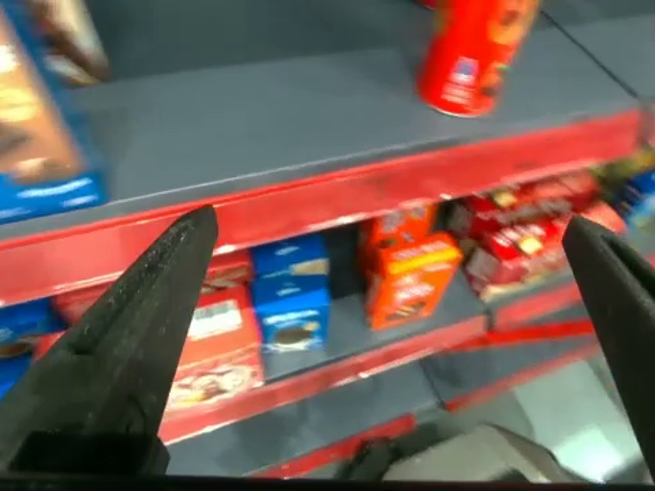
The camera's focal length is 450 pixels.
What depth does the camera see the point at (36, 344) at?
Around 23.5 inches.
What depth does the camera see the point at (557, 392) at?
Around 49.2 inches.
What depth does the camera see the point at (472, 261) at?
Around 28.0 inches.
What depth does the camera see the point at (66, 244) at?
Around 11.0 inches.
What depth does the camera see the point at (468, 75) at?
Around 13.0 inches.
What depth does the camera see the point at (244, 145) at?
Around 12.6 inches.
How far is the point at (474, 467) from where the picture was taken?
The camera is 33.6 inches from the point at (474, 467).
